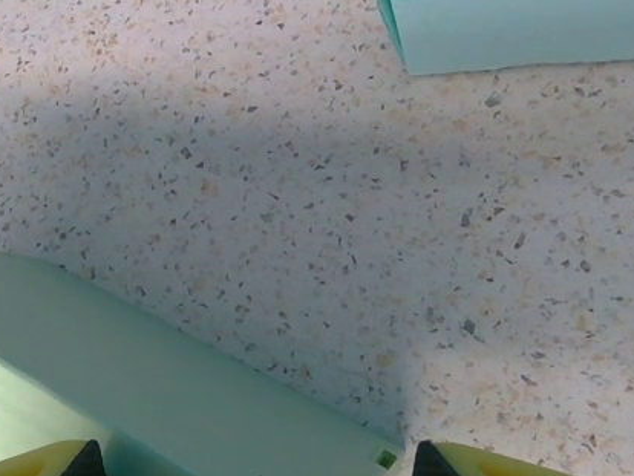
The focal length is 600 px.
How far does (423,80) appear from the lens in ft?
0.637

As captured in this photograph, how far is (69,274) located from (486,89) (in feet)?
0.512

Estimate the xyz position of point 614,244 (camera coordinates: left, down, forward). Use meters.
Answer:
(-0.080, 0.002, 0.172)

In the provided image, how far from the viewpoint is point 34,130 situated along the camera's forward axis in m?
0.233

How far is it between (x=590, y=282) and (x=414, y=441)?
2.60 inches

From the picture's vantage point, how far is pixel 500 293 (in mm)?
177

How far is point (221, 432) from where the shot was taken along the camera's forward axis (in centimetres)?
11.6

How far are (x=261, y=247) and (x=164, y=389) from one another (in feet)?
0.255

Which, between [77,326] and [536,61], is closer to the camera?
[77,326]

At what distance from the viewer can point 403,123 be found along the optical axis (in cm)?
19.3

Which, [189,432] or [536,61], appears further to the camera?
[536,61]

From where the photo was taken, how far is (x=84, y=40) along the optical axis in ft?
0.766

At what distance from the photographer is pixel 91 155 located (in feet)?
0.732

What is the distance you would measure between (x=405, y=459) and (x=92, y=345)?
3.77 inches

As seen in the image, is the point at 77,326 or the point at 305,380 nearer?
the point at 77,326

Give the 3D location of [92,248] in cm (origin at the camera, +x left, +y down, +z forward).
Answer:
(8.4, 0.4, 21.6)

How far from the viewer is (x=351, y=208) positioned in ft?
0.633
